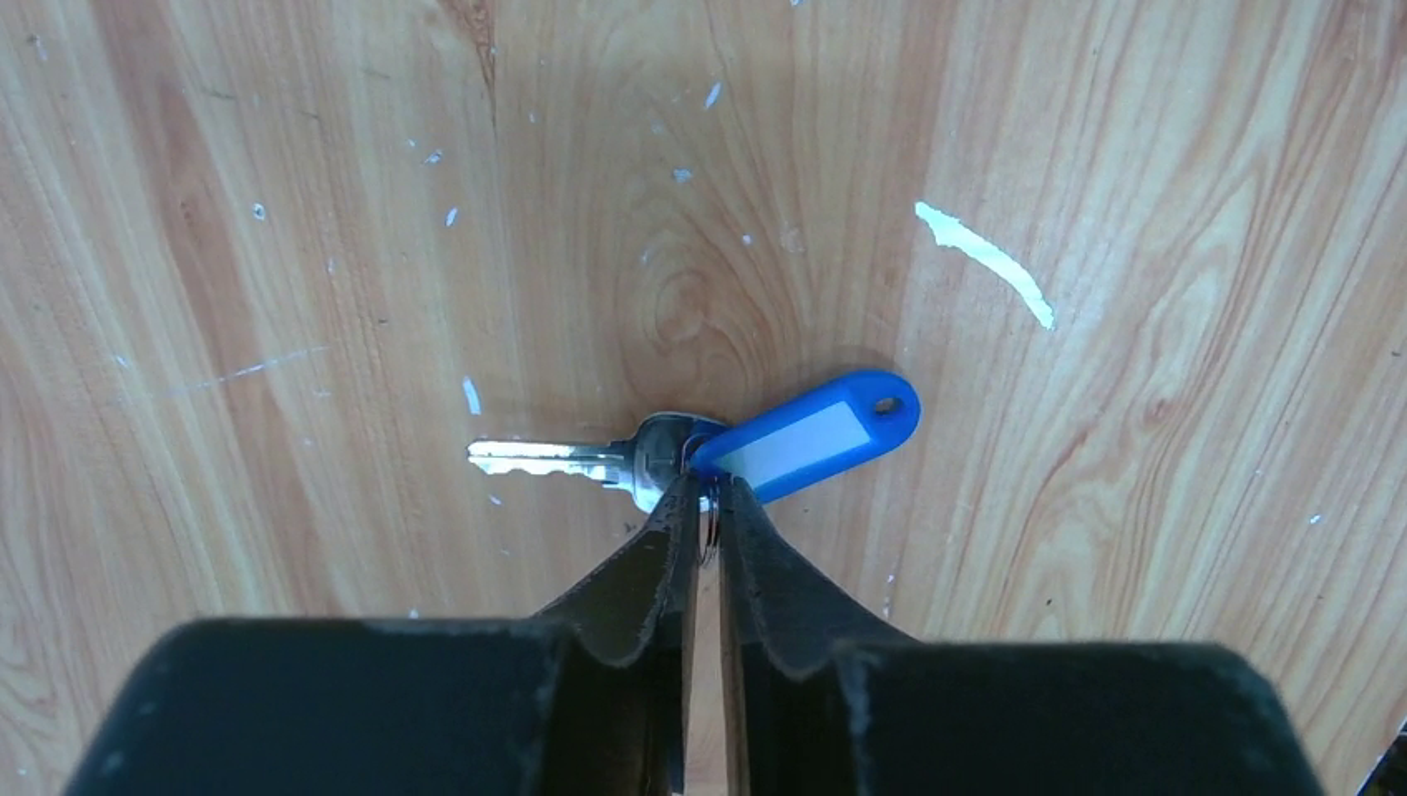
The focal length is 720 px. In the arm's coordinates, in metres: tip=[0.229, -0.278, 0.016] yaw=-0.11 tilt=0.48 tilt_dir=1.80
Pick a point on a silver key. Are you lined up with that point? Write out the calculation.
Silver key: at (632, 465)
Going straight down, the gripper lands at: (714, 475)
Offset right in the picture ~ -0.017 m
Offset up in the picture ~ 0.002 m
Picture right, in the arm's axes = (cos(yaw), sin(yaw)) = (cos(-0.11), sin(-0.11)) = (0.994, -0.110)
Picture up, in the arm's axes = (-sin(yaw), cos(yaw)) = (0.110, 0.994)
Move = offset right * picture right + offset up * picture up = -0.017 * (0.994, -0.110) + 0.002 * (0.110, 0.994) = (-0.017, 0.004) m
Goal = tip + move = (0.229, -0.278) + (-0.017, 0.004) = (0.212, -0.274) m
Distance to move = sqrt((-0.017)**2 + 0.004**2) = 0.017 m
Lined up (within 0.02 m)? 0.017 < 0.02, so yes
